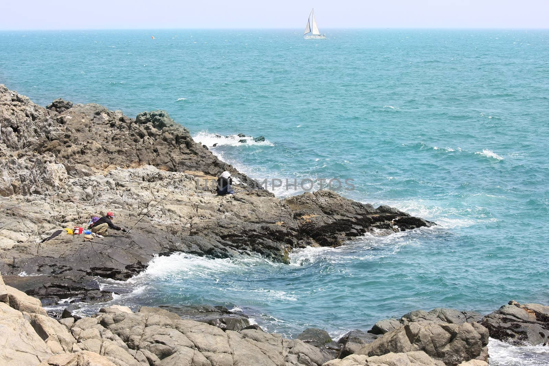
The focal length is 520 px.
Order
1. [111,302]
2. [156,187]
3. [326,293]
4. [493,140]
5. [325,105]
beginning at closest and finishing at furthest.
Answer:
[111,302] → [326,293] → [156,187] → [493,140] → [325,105]

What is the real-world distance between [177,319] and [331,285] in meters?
9.11

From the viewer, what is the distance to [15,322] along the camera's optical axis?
13.4 metres

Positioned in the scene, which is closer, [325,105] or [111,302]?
[111,302]

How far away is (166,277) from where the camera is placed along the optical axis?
23141 mm

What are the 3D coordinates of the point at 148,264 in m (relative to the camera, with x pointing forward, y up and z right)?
(23.78, -3.73, -5.77)

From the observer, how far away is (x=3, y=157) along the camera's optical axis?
96.2 ft

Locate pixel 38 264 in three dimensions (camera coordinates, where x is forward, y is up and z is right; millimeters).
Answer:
(21781, -3417, -9926)

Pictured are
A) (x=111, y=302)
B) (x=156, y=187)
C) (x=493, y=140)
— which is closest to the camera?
(x=111, y=302)

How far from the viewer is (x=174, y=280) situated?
23.0 metres

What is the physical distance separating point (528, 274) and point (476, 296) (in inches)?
167

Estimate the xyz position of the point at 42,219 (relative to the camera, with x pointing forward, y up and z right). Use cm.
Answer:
(2472, -175, -1105)

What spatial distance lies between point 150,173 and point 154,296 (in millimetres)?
11898

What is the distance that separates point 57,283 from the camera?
69.2ft

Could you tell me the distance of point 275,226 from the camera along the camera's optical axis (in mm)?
28125

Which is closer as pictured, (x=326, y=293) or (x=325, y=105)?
(x=326, y=293)

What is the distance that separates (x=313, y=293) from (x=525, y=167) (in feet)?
92.6

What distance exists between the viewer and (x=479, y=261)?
1115 inches

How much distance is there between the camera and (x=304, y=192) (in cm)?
3709

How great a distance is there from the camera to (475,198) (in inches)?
1467

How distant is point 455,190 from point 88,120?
28298mm

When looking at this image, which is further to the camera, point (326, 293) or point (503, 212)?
point (503, 212)

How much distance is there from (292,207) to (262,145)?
19.5 metres
